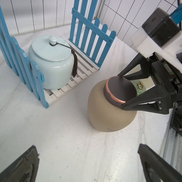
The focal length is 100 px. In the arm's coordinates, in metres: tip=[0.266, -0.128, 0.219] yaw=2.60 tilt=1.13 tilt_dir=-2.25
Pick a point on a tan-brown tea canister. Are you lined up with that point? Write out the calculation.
Tan-brown tea canister: at (109, 113)
Spot straight below the gripper: (62, 163)
Gap right in the picture: about 0.070 m
Gap up in the picture: about 0.075 m
Picture right, in the arm's axes = (cos(yaw), sin(yaw)) = (cos(2.60), sin(2.60)) = (-0.857, 0.516)
Picture up, in the arm's axes = (-sin(yaw), cos(yaw)) = (-0.516, -0.857)
Move = gap right * picture right + gap up * picture up = 0.070 * (-0.857, 0.516) + 0.075 * (-0.516, -0.857) = (-0.099, -0.028) m
New position = tip + move = (0.266, -0.128) + (-0.099, -0.028) = (0.167, -0.156) m
Length of the move = sqrt((-0.099)^2 + (-0.028)^2) = 0.103 m
Lined up (within 0.02 m)? 0.103 >= 0.02, so no
